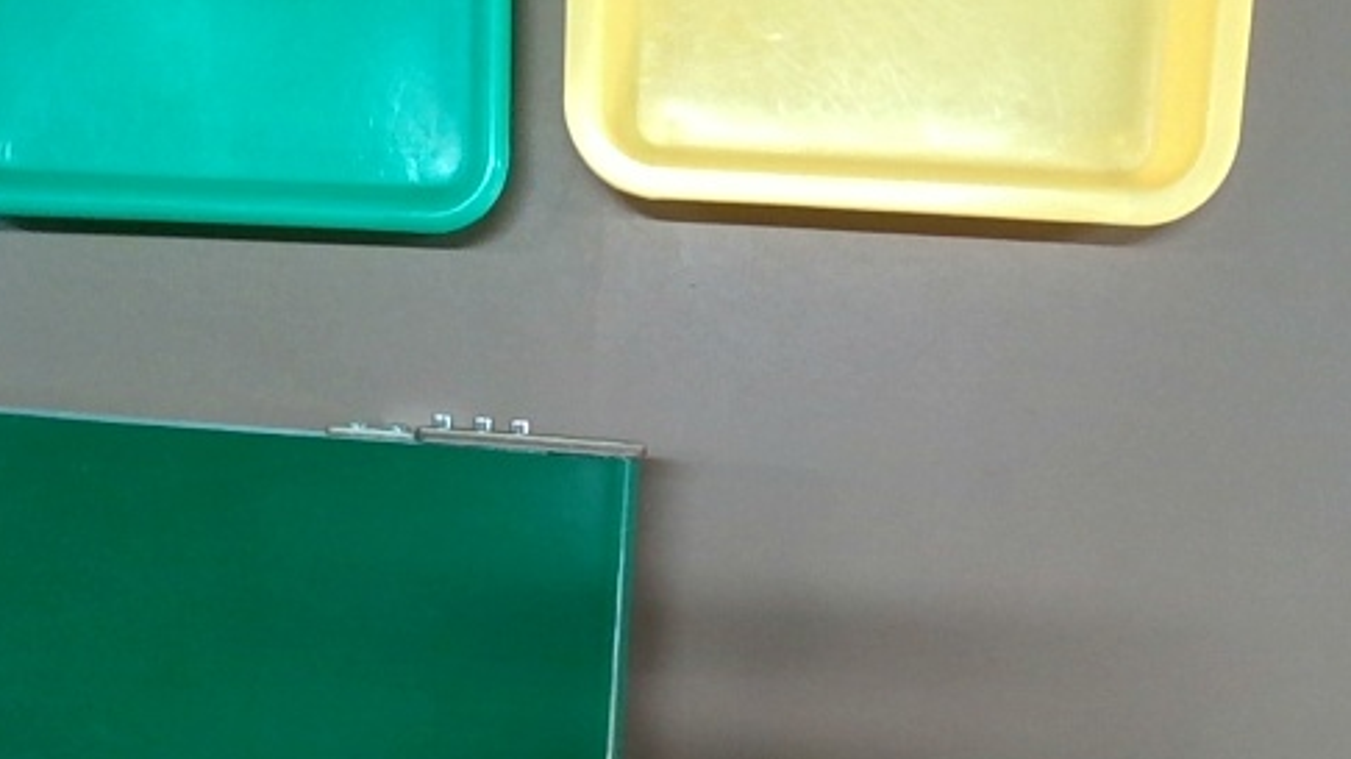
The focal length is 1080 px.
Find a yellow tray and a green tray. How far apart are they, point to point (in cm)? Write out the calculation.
Yellow tray: at (918, 26), depth ≈ 43.8 cm
Green tray: at (193, 26), depth ≈ 43.7 cm
Difference in the image plane ≈ 29.7 cm
Depth difference = 43.8 - 43.7 = 0.1 cm
Total distance = √(difference in the image plane² + depth difference²) = √(29.7² + 0.1²) = 29.7 cm
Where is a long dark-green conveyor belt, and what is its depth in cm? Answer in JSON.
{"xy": [237, 613], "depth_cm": 39.5}
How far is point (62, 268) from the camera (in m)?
0.45
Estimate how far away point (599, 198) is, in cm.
44.7
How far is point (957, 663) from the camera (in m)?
0.47
